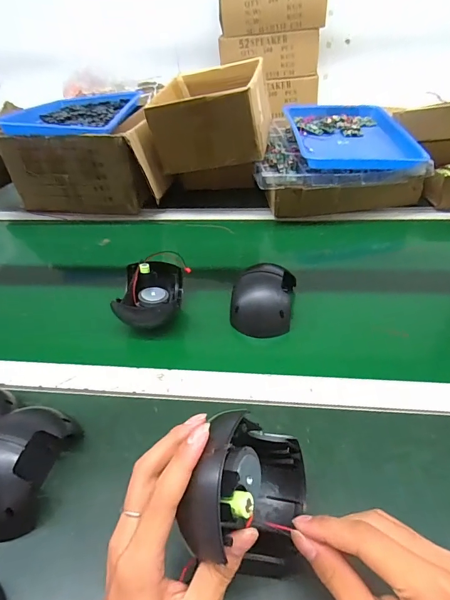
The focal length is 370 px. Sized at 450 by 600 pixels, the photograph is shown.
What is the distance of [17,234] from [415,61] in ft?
6.277

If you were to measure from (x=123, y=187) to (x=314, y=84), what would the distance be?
146.9cm

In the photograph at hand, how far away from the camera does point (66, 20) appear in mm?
1740

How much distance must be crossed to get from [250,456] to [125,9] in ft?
7.436

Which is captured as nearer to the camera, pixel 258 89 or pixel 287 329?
pixel 287 329

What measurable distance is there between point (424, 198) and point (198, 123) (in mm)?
494

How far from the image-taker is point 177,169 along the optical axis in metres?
0.813

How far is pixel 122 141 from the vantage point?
28.86 inches

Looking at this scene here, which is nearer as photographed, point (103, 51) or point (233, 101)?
point (233, 101)

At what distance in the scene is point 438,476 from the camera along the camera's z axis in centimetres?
36.2

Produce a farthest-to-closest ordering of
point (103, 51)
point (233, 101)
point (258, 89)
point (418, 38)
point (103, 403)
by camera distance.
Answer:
point (103, 51) → point (418, 38) → point (258, 89) → point (233, 101) → point (103, 403)

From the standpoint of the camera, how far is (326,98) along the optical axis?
2180 mm

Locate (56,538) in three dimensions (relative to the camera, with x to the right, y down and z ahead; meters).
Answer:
(-0.166, 0.234, 0.360)

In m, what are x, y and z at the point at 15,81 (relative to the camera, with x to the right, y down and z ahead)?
(-0.974, -1.018, 1.705)

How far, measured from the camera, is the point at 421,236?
0.816 m

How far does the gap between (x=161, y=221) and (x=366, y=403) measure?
609mm

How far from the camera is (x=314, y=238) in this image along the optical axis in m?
0.843

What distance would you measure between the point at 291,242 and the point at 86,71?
157.5cm

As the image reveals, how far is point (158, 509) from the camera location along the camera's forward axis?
0.218 m

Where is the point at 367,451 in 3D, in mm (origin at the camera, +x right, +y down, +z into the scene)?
(149, 159, 383)

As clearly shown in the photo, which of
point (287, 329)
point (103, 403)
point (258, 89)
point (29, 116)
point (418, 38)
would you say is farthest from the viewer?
point (418, 38)

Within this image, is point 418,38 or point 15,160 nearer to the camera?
point 15,160

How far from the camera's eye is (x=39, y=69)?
176.7cm
